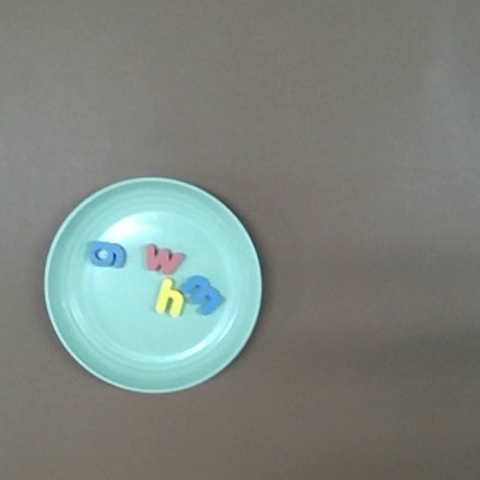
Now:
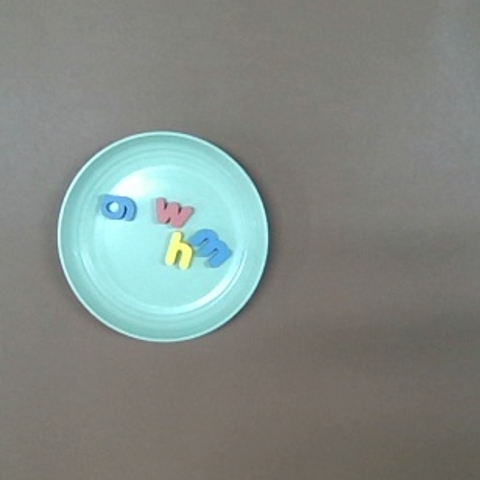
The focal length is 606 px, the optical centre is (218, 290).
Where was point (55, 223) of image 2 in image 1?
[42, 272]
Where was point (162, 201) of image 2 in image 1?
[153, 248]
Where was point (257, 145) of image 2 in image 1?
[249, 190]
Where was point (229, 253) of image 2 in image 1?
[222, 300]
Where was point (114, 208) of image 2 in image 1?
[103, 255]
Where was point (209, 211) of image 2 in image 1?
[201, 257]
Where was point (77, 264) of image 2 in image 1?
[65, 314]
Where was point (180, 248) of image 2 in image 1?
[170, 295]
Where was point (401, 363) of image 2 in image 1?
[401, 411]
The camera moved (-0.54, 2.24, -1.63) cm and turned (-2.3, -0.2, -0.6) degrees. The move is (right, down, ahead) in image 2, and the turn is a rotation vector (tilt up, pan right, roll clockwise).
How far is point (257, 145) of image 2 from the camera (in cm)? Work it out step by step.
In image 1: (249, 190)
Lens distortion: small
Corrected for the turn = (249, 190) rotated by (2.3, 0.2, 0.6) degrees = (253, 165)
Disparity in y = 165 - 145 = 20 px
Pixels from centre = 165 - 290 = -125 px
Depth = (focal length * move down - pixels from centre * move ahead) / disparity = (606 * 2.24 - (-125) * (-1.63)) / 20 = (1357.44 - 203.75) / 20 = 1153.69 / 20 = 57.7 cm
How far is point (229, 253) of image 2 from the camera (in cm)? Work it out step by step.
In image 1: (222, 300)
Lens distortion: small
Corrected for the turn = (222, 300) rotated by (2.3, 0.2, 0.6) degrees = (224, 276)
Disparity in y = 276 - 253 = 23 px
Pixels from centre = 276 - 290 = -14 px
Depth = (focal length * move down - pixels from centre * move ahead) / disparity = (606 * 2.24 - (-14) * (-1.63)) / 23 = (1357.44 - 22.82) / 23 = 1334.62 / 23 = 58.0 cm
